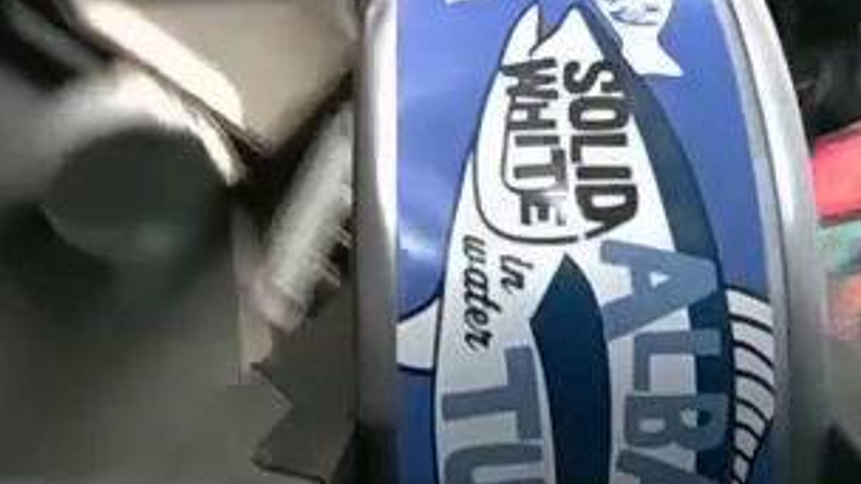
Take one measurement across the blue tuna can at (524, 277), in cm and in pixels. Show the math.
True size ≈ 3.5 cm
Edges: (358, 277), (819, 277)
Size in pixels = 819 - 358 = 461 px
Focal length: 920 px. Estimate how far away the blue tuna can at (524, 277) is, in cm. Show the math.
Distance = focal length × true size / size in pixels = 920 × 3.5 / 461 = 7.0 cm
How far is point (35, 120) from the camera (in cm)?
50.6
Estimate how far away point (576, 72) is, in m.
0.08
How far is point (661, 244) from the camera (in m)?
0.07
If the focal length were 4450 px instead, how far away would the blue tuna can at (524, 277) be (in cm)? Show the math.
Distance = focal length × true size / size in pixels = 4450 × 3.5 / 461 = 33.8 cm
